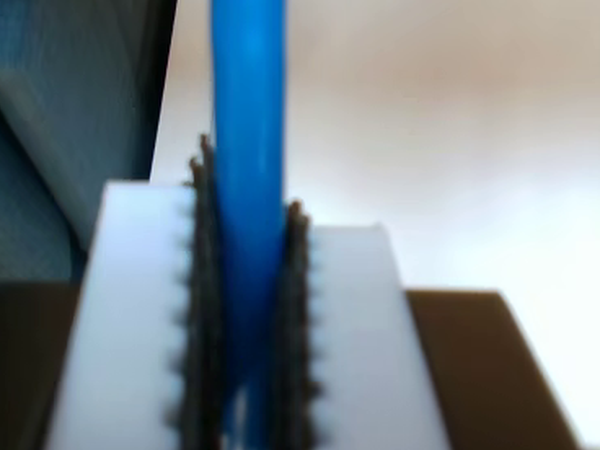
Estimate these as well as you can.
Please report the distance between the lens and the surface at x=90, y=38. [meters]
1.411 m
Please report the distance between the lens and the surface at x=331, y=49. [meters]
1.940 m
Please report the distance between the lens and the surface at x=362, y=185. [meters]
1.834 m
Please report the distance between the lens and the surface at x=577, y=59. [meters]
1.891 m
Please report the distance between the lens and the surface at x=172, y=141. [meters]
1.832 m
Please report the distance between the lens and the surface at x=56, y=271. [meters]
1.615 m
